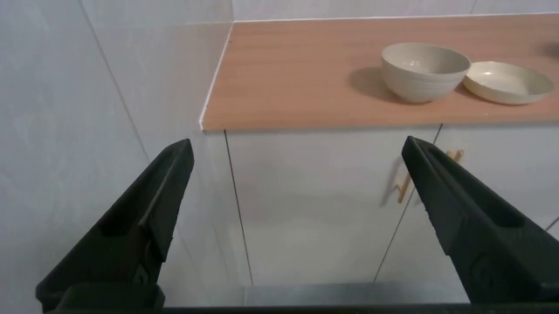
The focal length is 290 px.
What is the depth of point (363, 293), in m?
1.019
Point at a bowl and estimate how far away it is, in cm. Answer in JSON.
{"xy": [410, 79], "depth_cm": 45.6}
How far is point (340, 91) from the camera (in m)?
0.542
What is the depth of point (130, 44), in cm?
26.3
